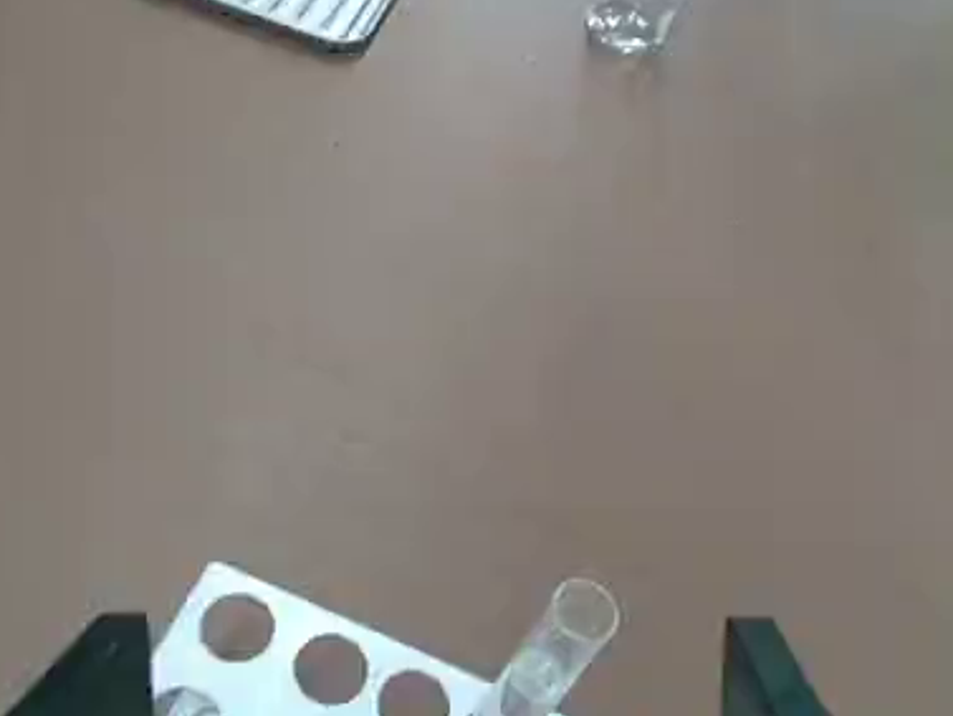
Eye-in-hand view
What's the sideways correction so the jaws line up with the test tube at pixel (577, 626) (millimetres)?

28 mm to the right

